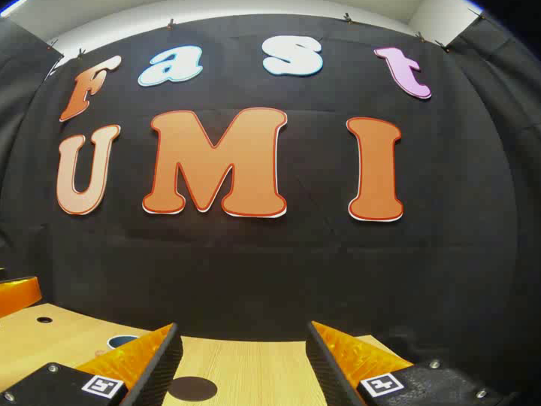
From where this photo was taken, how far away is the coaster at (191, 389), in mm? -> about 280 mm
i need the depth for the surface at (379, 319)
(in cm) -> about 51.8 cm
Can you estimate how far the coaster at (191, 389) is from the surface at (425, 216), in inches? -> about 26.4 in
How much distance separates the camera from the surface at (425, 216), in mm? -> about 523 mm
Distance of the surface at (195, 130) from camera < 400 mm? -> no
